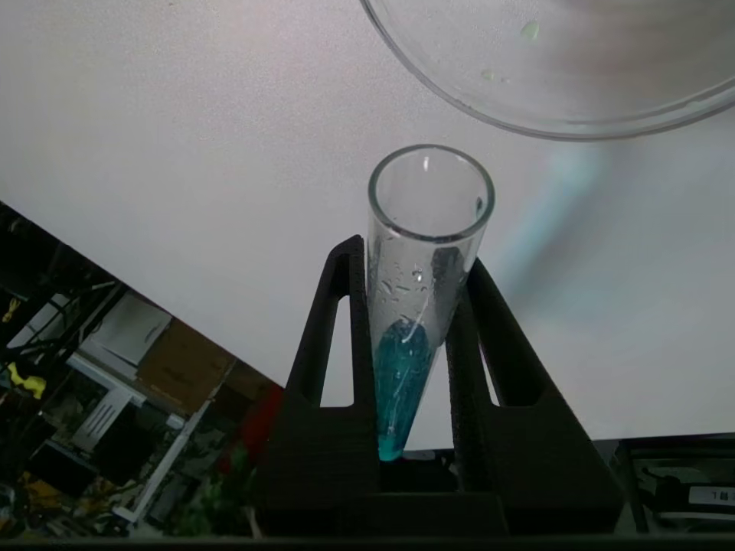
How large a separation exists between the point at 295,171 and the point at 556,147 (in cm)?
11.2

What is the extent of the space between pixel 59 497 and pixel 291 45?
277.0 centimetres

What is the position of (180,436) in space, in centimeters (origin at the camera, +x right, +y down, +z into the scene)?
(-98.6, 84.7, 257.9)

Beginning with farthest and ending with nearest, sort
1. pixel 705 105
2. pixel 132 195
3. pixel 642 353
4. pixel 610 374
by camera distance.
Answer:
pixel 132 195 → pixel 610 374 → pixel 642 353 → pixel 705 105

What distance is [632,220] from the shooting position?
164mm

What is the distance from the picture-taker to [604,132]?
0.103m

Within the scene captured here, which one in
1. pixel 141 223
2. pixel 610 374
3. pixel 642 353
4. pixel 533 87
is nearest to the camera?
pixel 533 87

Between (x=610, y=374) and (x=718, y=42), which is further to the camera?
(x=610, y=374)

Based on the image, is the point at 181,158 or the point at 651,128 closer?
the point at 651,128

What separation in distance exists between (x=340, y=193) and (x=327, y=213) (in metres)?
0.018

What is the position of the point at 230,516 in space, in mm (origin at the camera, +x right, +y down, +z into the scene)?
(-581, 1015, 2071)

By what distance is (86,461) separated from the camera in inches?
92.30

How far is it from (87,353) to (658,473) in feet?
8.739

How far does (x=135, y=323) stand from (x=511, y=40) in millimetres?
2739

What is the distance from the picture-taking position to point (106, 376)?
2446 mm

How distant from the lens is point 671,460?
0.909 ft

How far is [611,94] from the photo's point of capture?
105mm

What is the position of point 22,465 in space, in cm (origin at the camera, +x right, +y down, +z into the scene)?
(-154.2, 85.0, 217.0)

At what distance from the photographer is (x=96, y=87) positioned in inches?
9.20

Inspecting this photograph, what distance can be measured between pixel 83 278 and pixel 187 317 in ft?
3.467

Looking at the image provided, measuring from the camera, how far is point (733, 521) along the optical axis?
0.256 m

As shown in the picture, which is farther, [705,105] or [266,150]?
[266,150]

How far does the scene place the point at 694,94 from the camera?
93 mm
